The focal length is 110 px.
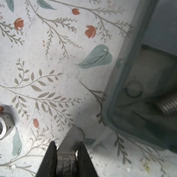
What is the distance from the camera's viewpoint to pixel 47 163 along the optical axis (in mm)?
64

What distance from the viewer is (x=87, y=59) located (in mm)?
115

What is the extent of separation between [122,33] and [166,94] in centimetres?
6.5

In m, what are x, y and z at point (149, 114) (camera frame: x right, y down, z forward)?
(0.054, 0.022, 0.119)

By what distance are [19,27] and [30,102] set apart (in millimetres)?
77

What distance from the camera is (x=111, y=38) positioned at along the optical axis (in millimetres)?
115

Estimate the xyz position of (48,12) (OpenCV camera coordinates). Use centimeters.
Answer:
(-4.2, -7.4, 11.0)

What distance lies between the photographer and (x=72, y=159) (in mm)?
81

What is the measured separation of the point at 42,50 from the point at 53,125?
7.4 centimetres

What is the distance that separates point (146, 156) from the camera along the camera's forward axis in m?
0.123

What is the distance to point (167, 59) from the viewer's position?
0.381ft

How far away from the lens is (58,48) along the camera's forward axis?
0.371 ft

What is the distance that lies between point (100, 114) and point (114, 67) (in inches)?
1.75

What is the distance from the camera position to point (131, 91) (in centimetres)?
11.7
